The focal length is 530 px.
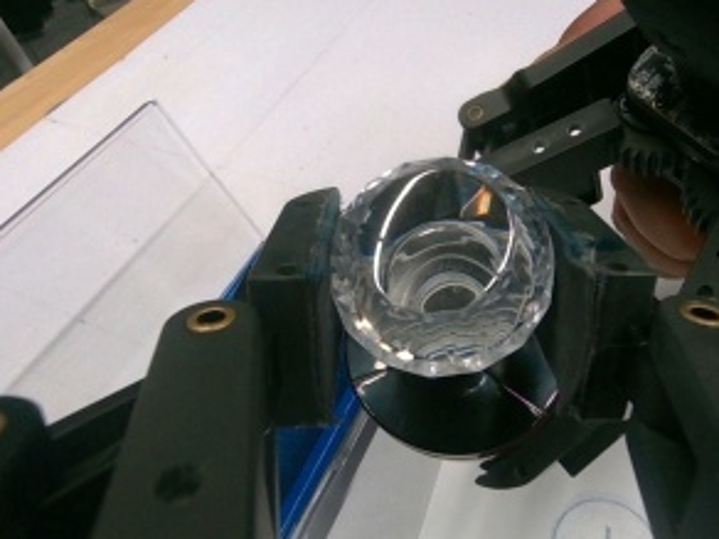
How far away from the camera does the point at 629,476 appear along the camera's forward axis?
197mm

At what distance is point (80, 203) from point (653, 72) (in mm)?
195

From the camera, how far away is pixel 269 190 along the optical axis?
318 millimetres

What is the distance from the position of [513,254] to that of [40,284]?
0.178 metres

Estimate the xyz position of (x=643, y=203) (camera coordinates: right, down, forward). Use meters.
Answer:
(0.082, -0.019, 0.148)

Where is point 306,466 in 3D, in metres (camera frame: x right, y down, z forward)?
(-0.019, 0.074, 0.202)

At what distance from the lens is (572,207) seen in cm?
10.0

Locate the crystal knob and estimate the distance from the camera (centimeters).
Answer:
(441,267), 9.6 centimeters

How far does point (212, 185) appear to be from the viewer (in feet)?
0.822

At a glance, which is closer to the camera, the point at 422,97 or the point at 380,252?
the point at 380,252

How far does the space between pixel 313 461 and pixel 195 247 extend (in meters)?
0.146

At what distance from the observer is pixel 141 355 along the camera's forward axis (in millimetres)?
261

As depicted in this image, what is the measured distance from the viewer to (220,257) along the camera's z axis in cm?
29.2

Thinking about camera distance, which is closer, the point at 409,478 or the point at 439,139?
the point at 409,478

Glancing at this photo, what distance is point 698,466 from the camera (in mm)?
58

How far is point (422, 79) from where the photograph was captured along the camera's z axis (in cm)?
37.0

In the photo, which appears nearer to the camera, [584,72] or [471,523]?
[584,72]

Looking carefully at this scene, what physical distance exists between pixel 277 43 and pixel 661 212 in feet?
1.149
